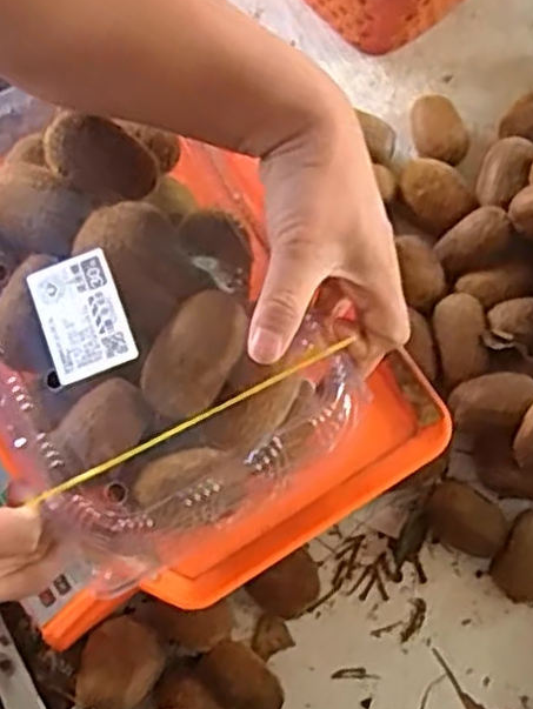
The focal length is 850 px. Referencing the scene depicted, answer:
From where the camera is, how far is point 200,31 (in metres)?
0.399

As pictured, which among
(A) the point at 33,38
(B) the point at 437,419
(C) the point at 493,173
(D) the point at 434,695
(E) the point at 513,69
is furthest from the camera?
(E) the point at 513,69

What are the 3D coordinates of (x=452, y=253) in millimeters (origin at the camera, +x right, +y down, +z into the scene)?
(133, -72, 626)

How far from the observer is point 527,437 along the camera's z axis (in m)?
0.553

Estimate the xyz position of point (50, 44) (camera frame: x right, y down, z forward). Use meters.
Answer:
(-0.100, -0.142, 0.397)

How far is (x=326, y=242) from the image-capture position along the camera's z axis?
1.315 feet

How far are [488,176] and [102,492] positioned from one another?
1.317 ft

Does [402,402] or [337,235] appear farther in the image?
[402,402]

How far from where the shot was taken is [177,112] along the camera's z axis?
0.417 m

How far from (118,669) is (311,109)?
1.159 ft

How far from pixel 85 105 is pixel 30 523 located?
20.7 cm

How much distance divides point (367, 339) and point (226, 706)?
255mm

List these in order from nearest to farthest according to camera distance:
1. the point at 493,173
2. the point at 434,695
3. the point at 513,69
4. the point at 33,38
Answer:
the point at 33,38 → the point at 434,695 → the point at 493,173 → the point at 513,69

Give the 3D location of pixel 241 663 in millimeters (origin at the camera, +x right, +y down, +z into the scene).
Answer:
(-16, 201, 535)

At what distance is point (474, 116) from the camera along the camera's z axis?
0.698 m

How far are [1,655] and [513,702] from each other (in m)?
0.344

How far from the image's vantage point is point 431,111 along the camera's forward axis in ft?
2.206

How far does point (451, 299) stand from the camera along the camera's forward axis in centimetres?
60.6

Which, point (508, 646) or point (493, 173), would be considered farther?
point (493, 173)

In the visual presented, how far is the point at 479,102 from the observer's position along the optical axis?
69.9cm

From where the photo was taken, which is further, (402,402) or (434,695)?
(434,695)

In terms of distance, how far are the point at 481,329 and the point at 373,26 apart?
0.255m

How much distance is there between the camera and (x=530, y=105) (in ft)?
2.177
